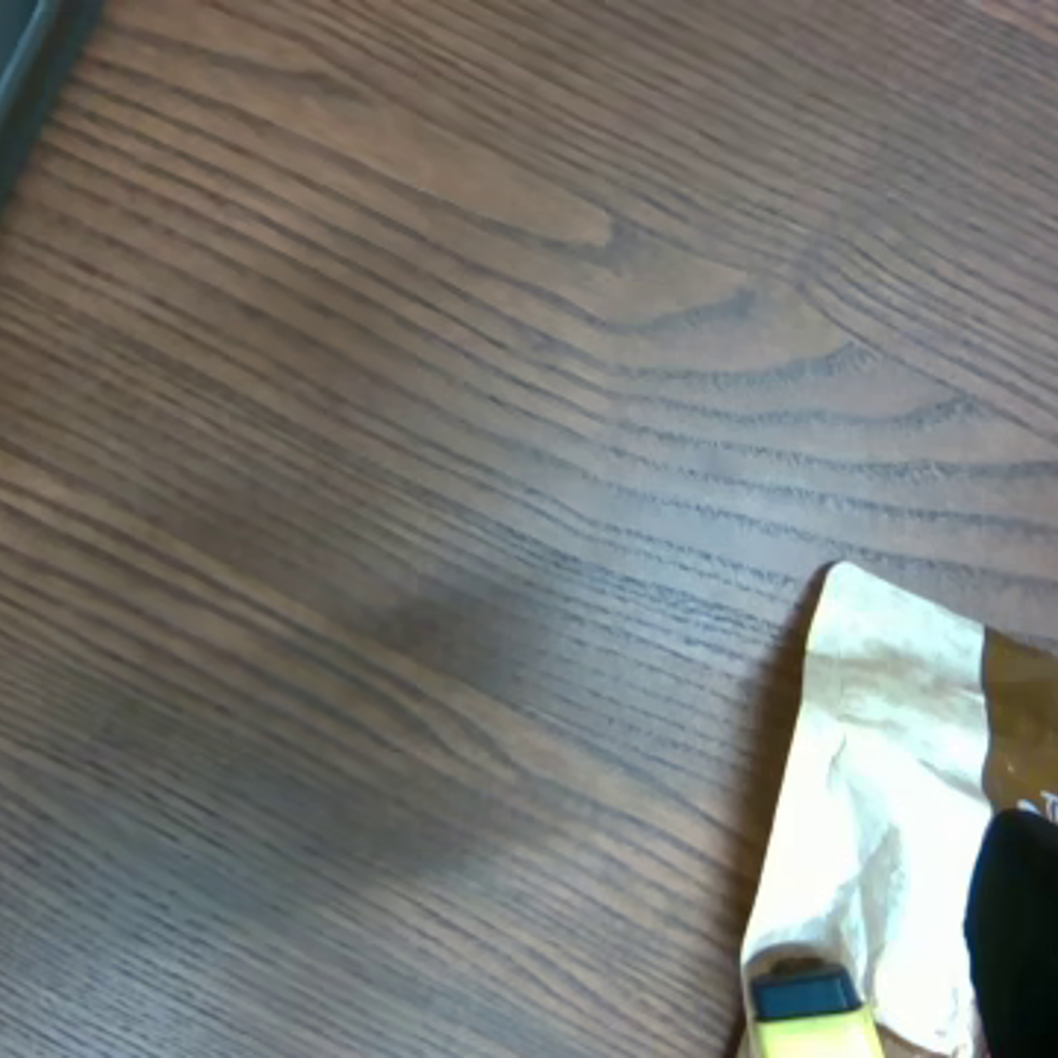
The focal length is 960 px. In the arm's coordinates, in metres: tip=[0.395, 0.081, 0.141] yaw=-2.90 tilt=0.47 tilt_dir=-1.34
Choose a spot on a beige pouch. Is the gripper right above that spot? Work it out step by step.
Beige pouch: at (956, 730)
Where the gripper would land: (413, 674)
Error right in the picture ≈ 0.129 m
Error up in the picture ≈ -0.010 m
Picture right, in the arm's axes = (cos(yaw), sin(yaw)) = (cos(-2.90), sin(-2.90)) = (-0.971, -0.239)
Picture up, in the arm's axes = (-sin(yaw), cos(yaw)) = (0.239, -0.971)
Move = error right × picture right + error up × picture up = 0.129 × (-0.971, -0.239) + (-0.010) × (0.239, -0.971) = (-0.128, -0.021) m
Goal = tip + move = (0.395, 0.081) + (-0.128, -0.021) = (0.267, 0.060) m
Length of the move = √((-0.128)² + (-0.021)²) = 0.130 m
Lined up (within 0.02 m)? 0.130 ≥ 0.02, so no
